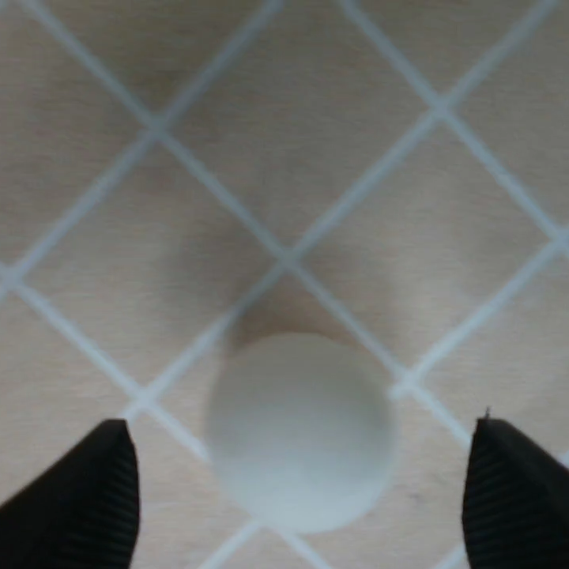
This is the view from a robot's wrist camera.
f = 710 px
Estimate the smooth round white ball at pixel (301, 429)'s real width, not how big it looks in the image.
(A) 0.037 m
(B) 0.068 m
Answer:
A
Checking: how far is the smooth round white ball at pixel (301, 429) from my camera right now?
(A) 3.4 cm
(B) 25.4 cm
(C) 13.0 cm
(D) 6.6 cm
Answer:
C
